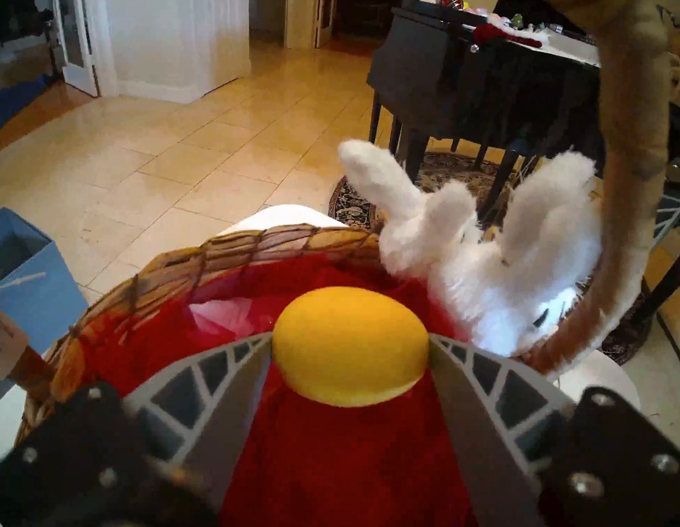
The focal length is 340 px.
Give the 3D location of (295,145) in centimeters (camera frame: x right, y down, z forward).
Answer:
(-30.5, -80.1, 225.8)

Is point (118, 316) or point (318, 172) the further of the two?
point (318, 172)

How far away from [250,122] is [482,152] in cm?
168.3

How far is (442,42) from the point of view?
0.93 metres

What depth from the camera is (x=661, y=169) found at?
2.08 inches

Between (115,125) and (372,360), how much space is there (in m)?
2.86

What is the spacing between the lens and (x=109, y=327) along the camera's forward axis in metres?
0.14

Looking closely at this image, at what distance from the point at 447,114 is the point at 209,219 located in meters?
1.16

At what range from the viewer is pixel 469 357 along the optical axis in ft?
0.31

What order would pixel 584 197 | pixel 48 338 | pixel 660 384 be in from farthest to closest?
pixel 660 384
pixel 48 338
pixel 584 197

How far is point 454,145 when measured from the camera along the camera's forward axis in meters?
2.48

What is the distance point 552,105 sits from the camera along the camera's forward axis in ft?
2.58

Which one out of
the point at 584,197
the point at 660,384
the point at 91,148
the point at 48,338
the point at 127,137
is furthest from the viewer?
the point at 127,137

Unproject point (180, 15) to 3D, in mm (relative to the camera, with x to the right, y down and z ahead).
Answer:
(-1186, -1811, 2184)

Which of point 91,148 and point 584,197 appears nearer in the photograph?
point 584,197

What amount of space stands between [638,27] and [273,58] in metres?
4.52

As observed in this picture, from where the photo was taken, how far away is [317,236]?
20.8 centimetres

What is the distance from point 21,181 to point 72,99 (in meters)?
1.35

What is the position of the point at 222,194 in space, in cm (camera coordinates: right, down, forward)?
(-62.5, -36.2, 177.0)

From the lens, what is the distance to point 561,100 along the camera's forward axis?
0.75m

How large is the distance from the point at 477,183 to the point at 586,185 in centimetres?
223.0

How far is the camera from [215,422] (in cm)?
7.7
